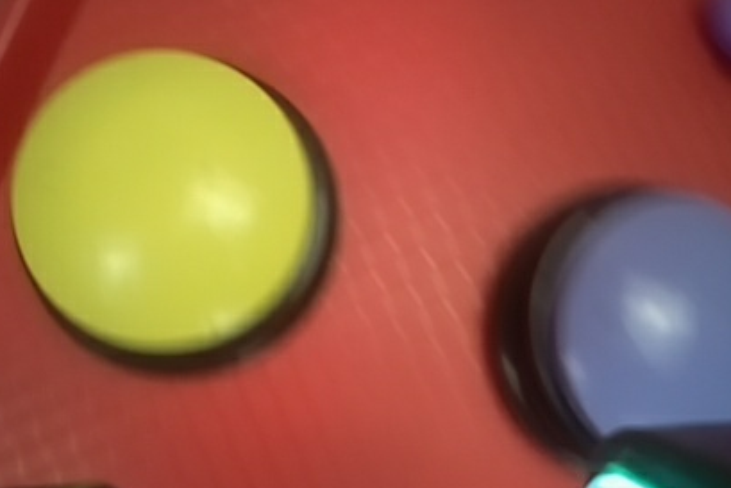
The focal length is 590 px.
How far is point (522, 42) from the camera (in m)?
0.185
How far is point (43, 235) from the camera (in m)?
0.132
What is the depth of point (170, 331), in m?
0.134
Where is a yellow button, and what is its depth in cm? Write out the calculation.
Pixel: (167, 192)
Endpoints: (62, 87), (267, 321)
Size in pixels = √((267 - 62)² + (321 - 87)²) = 311 px
Actual size ≈ 7.4 cm
Distance from the camera = focal length · actual size / size in pixels = 590 · 7.4 / 311 = 14.0 cm
